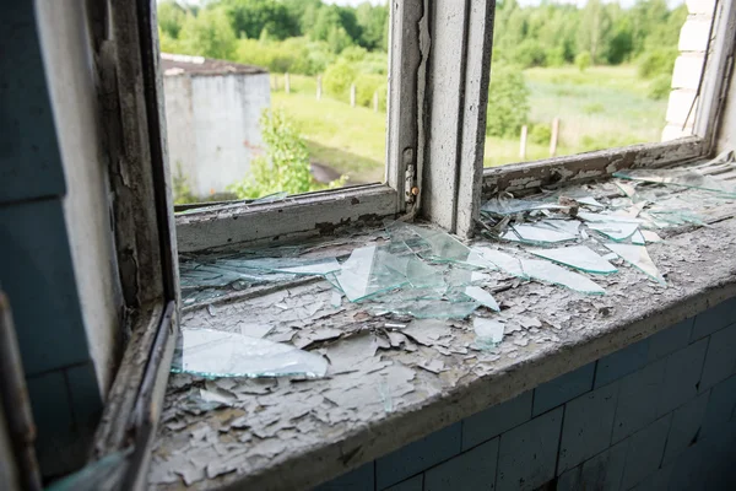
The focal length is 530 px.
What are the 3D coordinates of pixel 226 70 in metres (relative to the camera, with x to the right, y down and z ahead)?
(-1.53, -1.89, 5.78)

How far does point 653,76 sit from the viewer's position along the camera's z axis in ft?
20.2

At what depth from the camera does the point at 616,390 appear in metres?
1.05

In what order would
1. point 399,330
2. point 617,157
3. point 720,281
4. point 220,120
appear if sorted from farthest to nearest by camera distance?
point 220,120 → point 617,157 → point 720,281 → point 399,330

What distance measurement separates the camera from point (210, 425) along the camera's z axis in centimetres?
66

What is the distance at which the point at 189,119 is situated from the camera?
19.7 feet

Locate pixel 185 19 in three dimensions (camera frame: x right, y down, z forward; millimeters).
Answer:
(-1017, -1264, 2984)

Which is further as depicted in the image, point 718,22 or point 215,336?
point 718,22

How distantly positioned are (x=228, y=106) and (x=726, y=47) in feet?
16.7

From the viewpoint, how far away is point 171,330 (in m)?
0.76

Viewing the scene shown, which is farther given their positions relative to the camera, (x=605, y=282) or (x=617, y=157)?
(x=617, y=157)

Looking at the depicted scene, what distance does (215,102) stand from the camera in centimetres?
592

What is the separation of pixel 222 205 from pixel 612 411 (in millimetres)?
900

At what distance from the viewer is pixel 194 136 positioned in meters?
6.16

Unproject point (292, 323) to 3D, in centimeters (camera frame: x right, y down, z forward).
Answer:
(-12, 13, 87)

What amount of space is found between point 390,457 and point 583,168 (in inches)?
47.4

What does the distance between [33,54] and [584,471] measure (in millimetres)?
1134

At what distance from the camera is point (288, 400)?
70 cm

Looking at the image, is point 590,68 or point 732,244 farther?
point 590,68

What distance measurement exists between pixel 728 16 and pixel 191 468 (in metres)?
2.04

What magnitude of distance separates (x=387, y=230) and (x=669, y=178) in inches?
40.1

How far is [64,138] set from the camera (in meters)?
0.52

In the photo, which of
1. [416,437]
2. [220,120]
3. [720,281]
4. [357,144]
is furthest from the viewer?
[220,120]
